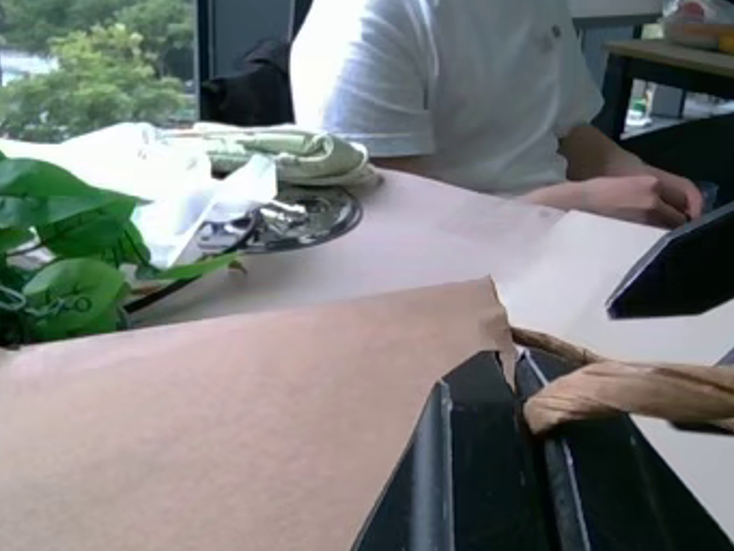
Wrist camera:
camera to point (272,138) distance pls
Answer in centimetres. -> 72.3 cm
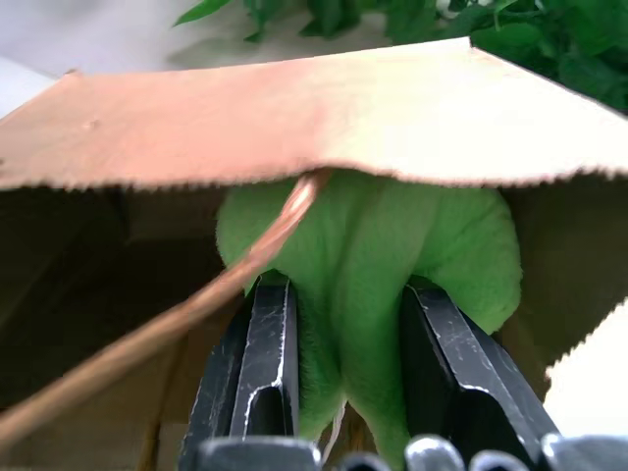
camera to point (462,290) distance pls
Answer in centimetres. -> 8.9 cm
